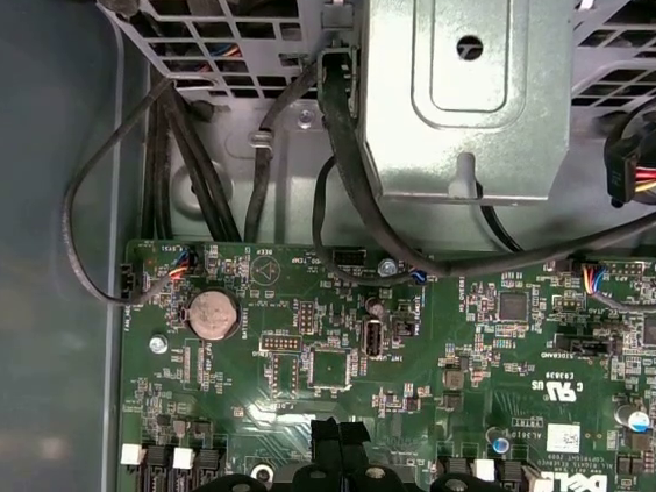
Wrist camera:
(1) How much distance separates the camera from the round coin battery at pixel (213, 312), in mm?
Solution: 185 millimetres
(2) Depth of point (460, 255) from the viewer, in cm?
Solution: 19 centimetres
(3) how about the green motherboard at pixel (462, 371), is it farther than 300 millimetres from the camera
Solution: no
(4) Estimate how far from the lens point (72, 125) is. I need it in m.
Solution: 0.15 metres
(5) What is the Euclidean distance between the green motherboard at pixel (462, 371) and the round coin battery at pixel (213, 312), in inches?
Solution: 4 inches
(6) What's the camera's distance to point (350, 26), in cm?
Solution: 14 centimetres
